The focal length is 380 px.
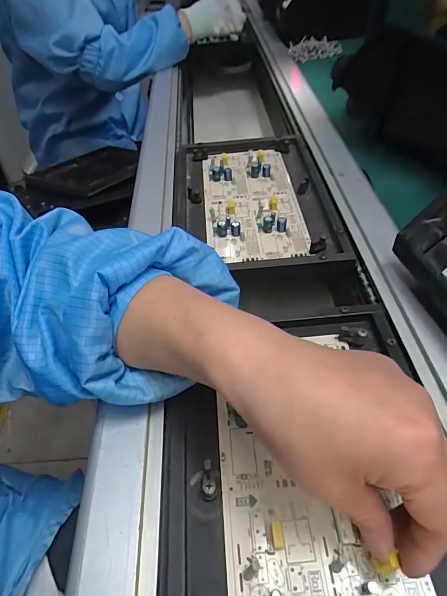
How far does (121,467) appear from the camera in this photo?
0.774ft

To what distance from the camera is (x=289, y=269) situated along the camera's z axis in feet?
1.160

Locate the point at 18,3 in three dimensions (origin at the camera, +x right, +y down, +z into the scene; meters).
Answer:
(-0.335, -0.481, 0.615)

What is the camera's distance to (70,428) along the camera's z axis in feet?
3.713

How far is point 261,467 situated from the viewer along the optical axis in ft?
0.774

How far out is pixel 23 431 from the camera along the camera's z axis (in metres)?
1.109

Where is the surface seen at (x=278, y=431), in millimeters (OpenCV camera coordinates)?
(24, 57, 162)

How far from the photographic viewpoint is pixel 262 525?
0.215 meters

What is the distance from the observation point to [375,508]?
0.175m

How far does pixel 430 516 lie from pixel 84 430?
1151 mm

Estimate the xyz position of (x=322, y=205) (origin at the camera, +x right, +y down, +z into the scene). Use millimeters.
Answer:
(112, -104, 425)

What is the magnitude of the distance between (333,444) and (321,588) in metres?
0.100

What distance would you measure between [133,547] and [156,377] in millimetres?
95

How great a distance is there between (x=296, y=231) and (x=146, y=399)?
243mm

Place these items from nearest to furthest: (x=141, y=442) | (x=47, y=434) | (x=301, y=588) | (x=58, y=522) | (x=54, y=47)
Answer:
(x=301, y=588) < (x=141, y=442) < (x=58, y=522) < (x=54, y=47) < (x=47, y=434)

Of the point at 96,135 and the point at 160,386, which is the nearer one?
the point at 160,386

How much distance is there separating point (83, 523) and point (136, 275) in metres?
0.143

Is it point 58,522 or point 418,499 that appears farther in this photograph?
point 58,522

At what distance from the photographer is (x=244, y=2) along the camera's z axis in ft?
3.819

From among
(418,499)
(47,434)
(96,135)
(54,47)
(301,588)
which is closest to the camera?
(418,499)

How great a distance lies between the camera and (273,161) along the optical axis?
50.0 cm

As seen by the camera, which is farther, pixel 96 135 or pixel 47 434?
pixel 47 434

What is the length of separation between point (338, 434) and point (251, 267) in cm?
22.0
